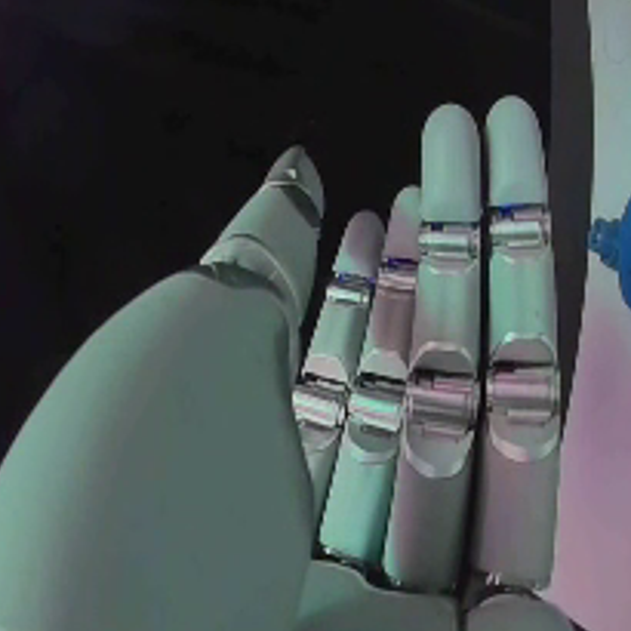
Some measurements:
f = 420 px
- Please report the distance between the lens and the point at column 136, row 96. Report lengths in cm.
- 68.6 cm.
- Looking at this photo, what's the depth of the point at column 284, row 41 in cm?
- 69.4 cm.
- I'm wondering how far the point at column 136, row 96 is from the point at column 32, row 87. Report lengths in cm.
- 27.5 cm.
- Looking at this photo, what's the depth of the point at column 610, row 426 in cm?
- 18.8 cm.
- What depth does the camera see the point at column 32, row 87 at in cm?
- 70.4 cm.
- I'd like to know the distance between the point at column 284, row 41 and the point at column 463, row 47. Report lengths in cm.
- 32.1 cm.
